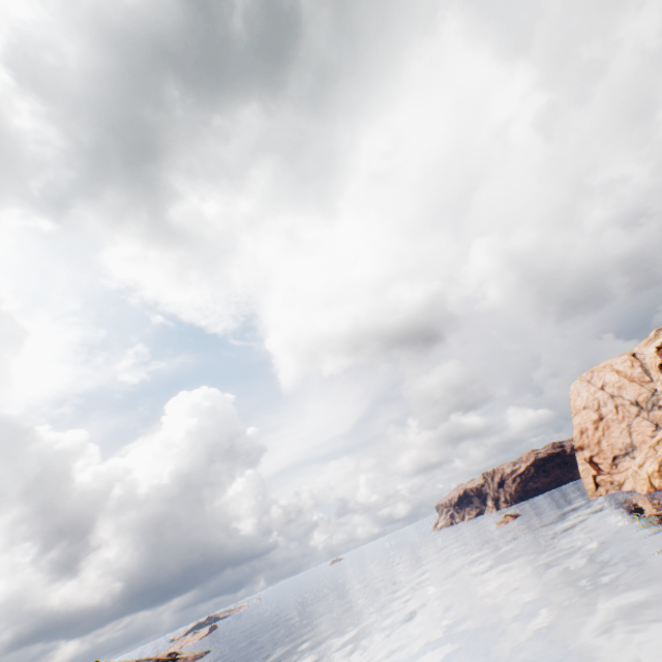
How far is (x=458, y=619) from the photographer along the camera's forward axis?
4231 centimetres

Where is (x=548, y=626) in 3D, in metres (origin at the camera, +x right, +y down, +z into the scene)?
(20.40, 27.67, 31.02)

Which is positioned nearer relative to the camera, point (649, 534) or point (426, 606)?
point (649, 534)

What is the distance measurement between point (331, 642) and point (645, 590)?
49.2 meters

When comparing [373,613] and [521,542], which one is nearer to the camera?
[373,613]

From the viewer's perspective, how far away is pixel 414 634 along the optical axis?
43812 millimetres

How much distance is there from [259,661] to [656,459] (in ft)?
283

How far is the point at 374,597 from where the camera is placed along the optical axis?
78000 mm

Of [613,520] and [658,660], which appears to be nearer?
[658,660]

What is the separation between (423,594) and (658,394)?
6504 centimetres

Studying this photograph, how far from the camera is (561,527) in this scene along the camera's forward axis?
218ft

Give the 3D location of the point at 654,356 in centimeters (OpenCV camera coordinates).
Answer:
(7025, 551, 7194)

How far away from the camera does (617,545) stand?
143 feet

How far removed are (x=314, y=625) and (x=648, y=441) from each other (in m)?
89.6

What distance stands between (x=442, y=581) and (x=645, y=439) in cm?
6052

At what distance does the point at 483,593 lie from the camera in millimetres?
47875

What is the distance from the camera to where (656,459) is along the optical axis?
62.3 m

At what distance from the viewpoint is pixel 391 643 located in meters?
44.1

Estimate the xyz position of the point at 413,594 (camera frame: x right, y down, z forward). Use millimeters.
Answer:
(16148, 51695, 65000)

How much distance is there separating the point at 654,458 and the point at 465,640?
56.2 m

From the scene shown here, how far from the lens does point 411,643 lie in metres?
41.2

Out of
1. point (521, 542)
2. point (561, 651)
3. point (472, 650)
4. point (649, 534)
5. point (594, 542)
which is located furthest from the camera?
point (521, 542)

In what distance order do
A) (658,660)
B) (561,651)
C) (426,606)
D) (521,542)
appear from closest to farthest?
1. (658,660)
2. (561,651)
3. (426,606)
4. (521,542)
